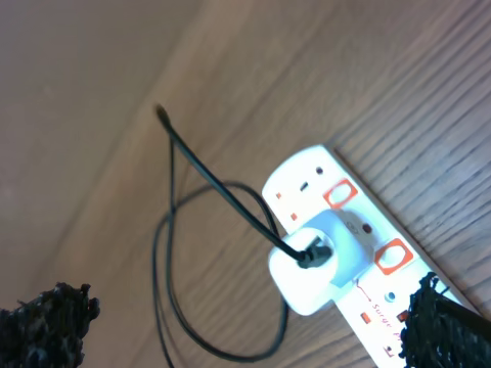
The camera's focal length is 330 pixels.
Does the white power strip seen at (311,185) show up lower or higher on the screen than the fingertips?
In the 2D image, the white power strip seen at (311,185) appears higher than the fingertips.
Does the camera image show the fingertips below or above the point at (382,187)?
In the camera image, the fingertips are below the point at (382,187).
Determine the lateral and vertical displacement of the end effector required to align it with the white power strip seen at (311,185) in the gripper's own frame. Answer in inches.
Go 1.8 inches right and 1.4 inches down.
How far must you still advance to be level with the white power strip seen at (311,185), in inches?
About 6.2 inches.
